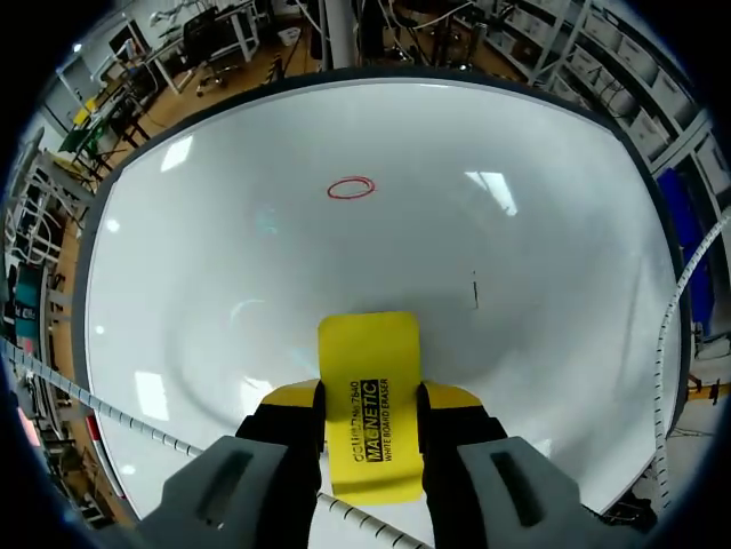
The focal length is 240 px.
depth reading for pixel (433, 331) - 13.7 cm
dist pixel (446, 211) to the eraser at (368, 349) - 10.8 cm
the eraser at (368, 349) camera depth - 10.1 cm
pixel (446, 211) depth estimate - 15.6 cm
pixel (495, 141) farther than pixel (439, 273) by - 2.9 cm
